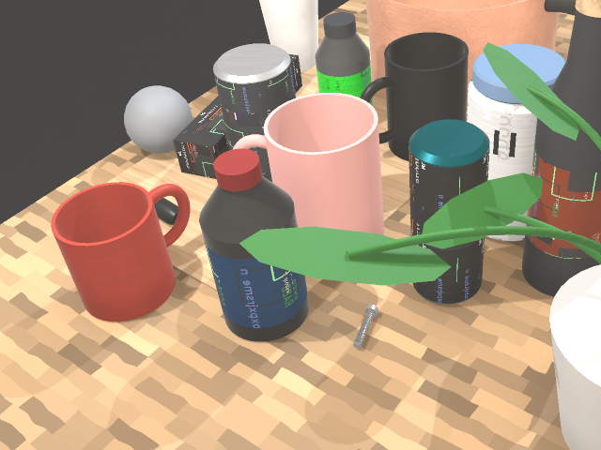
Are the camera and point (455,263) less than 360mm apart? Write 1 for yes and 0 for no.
0
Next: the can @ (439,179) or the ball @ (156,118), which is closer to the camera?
That's the can.
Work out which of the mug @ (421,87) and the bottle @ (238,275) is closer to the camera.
Closer: the bottle
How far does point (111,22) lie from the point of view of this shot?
Around 2551mm.
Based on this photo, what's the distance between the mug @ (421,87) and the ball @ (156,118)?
Close to 252mm.
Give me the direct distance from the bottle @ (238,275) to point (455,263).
Looks like 154mm.
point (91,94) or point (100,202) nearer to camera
Point (100,202).
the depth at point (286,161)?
About 543mm from the camera.
